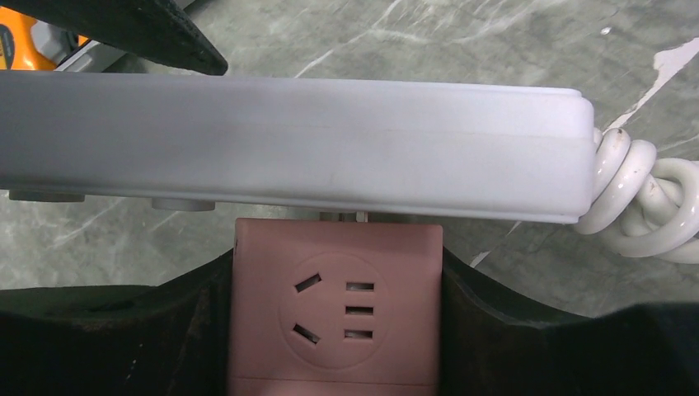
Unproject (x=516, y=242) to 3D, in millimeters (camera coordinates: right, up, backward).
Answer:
(67, -20, -150)

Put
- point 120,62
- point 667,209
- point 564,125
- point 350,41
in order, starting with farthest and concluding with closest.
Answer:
1. point 120,62
2. point 350,41
3. point 667,209
4. point 564,125

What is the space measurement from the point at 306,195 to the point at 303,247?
0.073ft

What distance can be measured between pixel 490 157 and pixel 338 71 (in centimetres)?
12.0

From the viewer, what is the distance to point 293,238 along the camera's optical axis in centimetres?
9.8

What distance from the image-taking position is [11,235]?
10.21 inches

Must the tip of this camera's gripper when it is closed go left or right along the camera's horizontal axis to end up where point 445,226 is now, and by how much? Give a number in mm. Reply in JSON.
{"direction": "right", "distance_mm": 46}

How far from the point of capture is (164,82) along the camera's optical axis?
84 millimetres

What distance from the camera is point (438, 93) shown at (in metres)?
0.079

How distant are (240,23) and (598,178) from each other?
0.189 metres

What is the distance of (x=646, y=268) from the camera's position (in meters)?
0.134

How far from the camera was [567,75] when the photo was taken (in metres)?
0.145

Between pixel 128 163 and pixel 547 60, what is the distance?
15.6cm

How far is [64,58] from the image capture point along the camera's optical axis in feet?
0.723

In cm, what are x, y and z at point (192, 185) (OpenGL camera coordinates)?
(-3.8, 0.3, -8.2)

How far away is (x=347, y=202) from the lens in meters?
0.081

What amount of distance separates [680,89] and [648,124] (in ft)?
0.053

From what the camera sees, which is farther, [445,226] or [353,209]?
[445,226]

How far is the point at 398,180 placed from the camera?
0.079 meters

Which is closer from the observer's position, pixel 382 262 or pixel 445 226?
pixel 382 262

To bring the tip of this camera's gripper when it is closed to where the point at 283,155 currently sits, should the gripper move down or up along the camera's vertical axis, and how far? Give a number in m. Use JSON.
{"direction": "up", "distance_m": 0.028}

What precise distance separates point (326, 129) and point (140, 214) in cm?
18.9

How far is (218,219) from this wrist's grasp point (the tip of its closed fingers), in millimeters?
87

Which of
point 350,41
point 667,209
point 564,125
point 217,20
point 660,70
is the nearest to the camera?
point 564,125

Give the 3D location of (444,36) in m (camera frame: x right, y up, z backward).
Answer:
(0.040, 0.073, -0.162)

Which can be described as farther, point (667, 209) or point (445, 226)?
point (445, 226)

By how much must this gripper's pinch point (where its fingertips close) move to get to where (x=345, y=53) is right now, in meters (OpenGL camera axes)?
(0.001, 0.090, -0.028)
